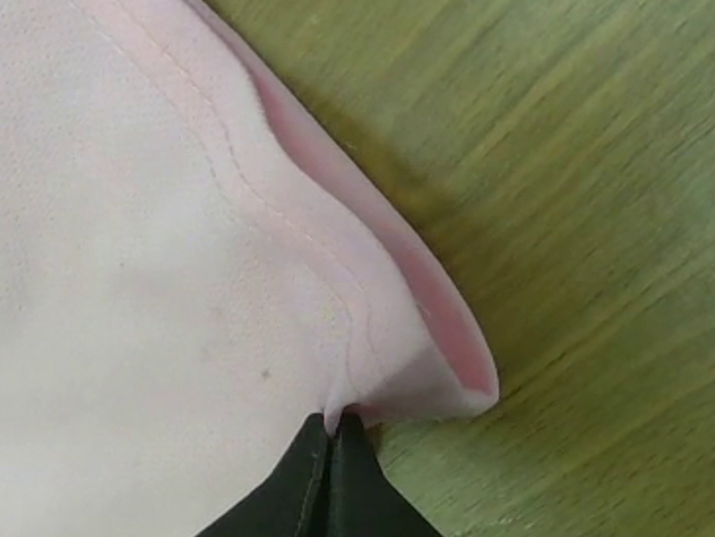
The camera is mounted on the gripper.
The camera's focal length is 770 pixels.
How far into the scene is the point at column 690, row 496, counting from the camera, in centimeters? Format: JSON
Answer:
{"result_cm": 14.3}
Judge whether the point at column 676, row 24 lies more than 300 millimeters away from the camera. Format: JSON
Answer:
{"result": false}
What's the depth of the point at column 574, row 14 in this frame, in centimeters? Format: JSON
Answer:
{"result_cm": 13.0}
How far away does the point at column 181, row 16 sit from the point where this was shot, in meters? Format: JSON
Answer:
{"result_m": 0.145}
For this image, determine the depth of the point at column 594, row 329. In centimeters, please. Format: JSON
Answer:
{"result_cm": 14.0}
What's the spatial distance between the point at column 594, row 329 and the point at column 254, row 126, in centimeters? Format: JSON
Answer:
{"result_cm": 7.2}
